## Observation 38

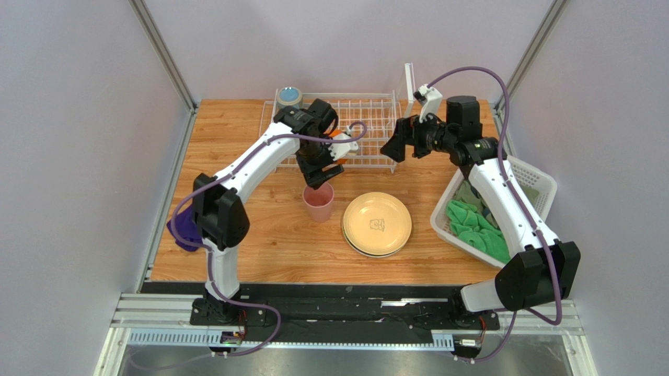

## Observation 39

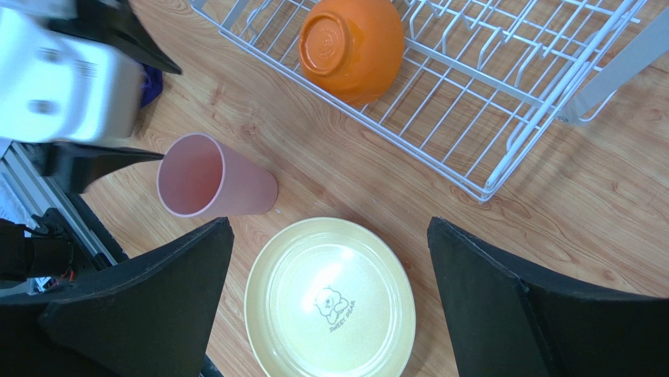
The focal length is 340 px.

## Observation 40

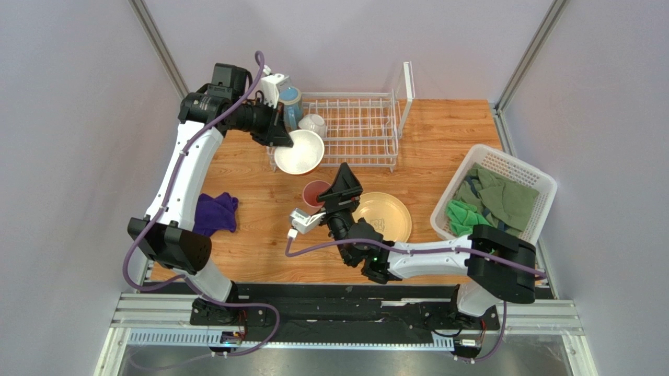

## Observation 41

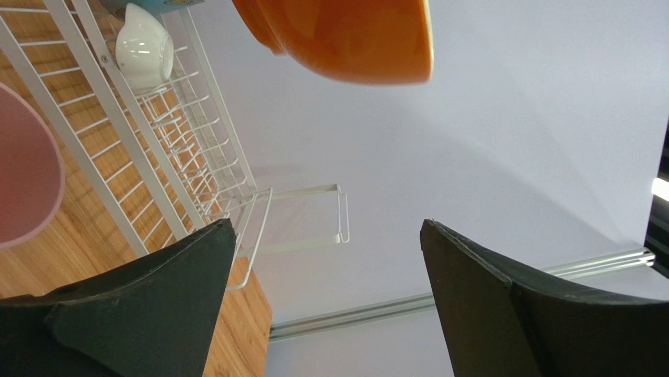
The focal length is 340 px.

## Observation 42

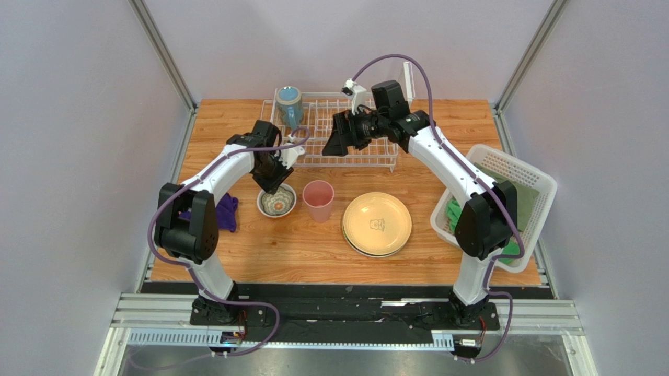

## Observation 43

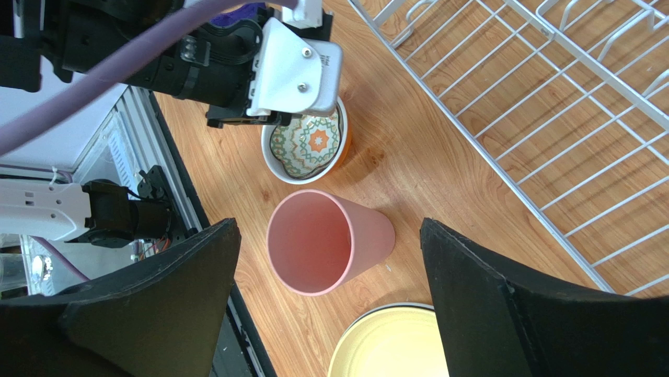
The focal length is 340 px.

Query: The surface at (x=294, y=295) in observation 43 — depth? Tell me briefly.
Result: The surface at (x=294, y=295) in observation 43 sits about 0.434 metres away.
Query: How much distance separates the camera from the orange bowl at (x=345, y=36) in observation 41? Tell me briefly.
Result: Roughly 0.123 metres.
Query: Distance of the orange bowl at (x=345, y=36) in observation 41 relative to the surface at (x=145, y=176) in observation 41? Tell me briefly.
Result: About 0.266 metres.
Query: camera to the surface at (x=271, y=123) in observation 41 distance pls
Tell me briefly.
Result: I'd say 0.648 metres.
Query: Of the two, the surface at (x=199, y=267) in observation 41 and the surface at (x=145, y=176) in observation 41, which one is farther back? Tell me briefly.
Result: I think the surface at (x=145, y=176) in observation 41.
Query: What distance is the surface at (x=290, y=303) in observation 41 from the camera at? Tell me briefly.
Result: The surface at (x=290, y=303) in observation 41 sits about 0.866 metres away.
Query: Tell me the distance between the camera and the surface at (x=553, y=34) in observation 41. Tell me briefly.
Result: I'd estimate 0.573 metres.
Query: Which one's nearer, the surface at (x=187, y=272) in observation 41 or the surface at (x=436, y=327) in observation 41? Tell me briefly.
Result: The surface at (x=187, y=272) in observation 41 is nearer the lens.
